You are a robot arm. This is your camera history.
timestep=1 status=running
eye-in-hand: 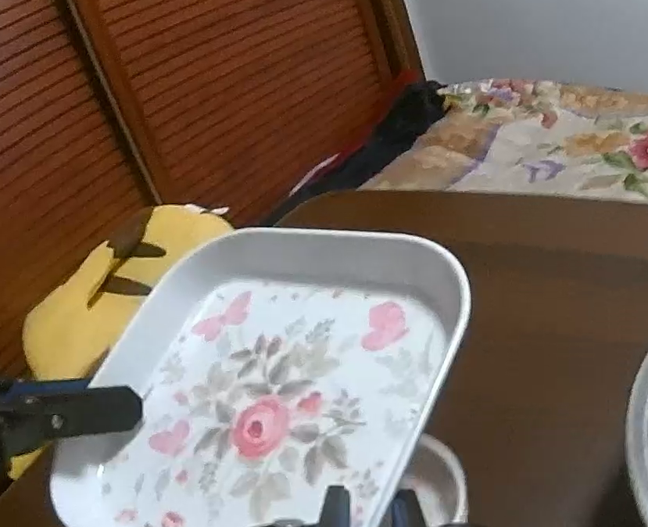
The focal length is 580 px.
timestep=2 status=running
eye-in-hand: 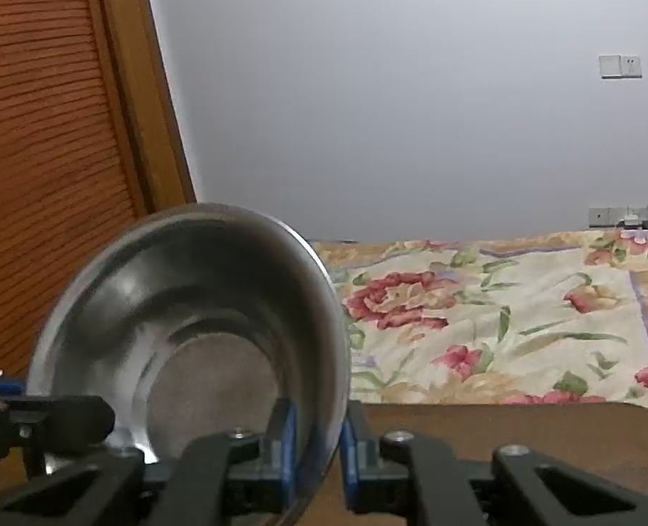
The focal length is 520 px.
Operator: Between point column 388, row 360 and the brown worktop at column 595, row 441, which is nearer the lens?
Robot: That's the brown worktop at column 595, row 441.
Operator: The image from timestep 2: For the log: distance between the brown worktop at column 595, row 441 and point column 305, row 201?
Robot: Estimated: 76.5 inches.
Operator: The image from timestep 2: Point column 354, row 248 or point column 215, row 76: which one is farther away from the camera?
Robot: Point column 215, row 76 is further away.
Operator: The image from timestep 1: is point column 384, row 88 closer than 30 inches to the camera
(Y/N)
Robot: N.
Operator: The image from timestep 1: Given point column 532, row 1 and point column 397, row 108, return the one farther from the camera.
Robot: Point column 532, row 1, by depth.
